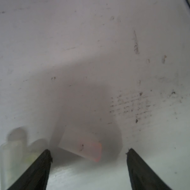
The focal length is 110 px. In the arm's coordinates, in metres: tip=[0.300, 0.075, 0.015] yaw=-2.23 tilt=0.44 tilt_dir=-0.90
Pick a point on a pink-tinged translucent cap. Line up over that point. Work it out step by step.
Pink-tinged translucent cap: at (80, 146)
Going straight down, the gripper lands at: (87, 149)
Gap right in the image ≈ -0.006 m
Gap up in the image ≈ 0.003 m
Image right, in the arm's axes = (cos(yaw), sin(yaw)) = (cos(-2.23), sin(-2.23)) = (-0.612, -0.790)
Image up, in the arm's axes = (-sin(yaw), cos(yaw)) = (0.790, -0.612)
Move = gap right · image right + gap up · image up = -0.006 · (-0.612, -0.790) + 0.003 · (0.790, -0.612) = (0.006, 0.003) m
Target = tip + move = (0.300, 0.075) + (0.006, 0.003) = (0.306, 0.078) m
Length of the move = √(0.006² + 0.003²) = 0.007 m
Lined up to begin with (within 0.02 m)? 0.007 < 0.02, so yes
